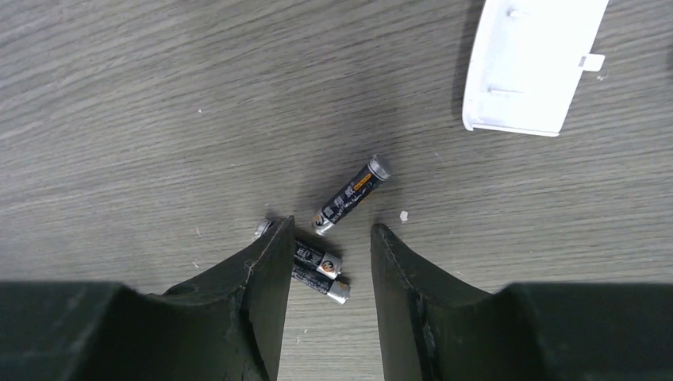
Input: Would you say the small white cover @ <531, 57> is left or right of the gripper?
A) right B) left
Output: A)
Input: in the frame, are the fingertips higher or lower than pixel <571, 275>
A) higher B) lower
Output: A)
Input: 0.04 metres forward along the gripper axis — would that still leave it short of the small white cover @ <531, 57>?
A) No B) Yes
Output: A)
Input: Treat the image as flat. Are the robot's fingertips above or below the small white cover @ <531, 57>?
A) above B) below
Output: B)
